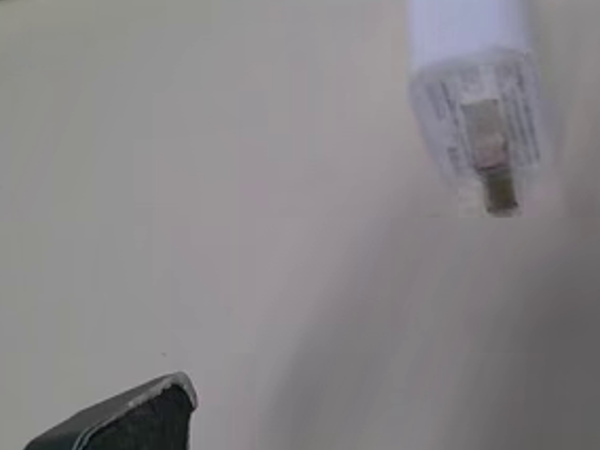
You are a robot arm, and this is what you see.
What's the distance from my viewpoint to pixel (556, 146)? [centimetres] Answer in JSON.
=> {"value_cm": 15.9}
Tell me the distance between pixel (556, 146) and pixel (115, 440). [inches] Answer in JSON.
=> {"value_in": 4.3}
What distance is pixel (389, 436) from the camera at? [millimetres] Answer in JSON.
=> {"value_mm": 147}
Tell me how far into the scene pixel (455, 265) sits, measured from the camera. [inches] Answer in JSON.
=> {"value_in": 6.2}
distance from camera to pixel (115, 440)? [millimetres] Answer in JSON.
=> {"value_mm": 81}
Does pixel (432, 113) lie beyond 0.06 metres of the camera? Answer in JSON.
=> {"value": true}
